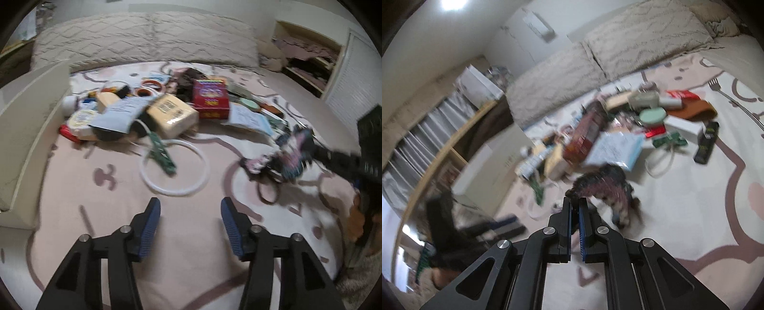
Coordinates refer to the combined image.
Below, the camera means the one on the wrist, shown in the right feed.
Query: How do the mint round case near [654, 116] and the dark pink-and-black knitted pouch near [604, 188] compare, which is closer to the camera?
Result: dark pink-and-black knitted pouch
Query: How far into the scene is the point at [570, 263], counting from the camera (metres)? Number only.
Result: 0.141
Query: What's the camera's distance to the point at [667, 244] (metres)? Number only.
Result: 0.099
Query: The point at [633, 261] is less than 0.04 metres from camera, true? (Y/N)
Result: N
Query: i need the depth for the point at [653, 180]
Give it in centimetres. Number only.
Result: 15.9
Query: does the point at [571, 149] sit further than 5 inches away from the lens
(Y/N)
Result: Y
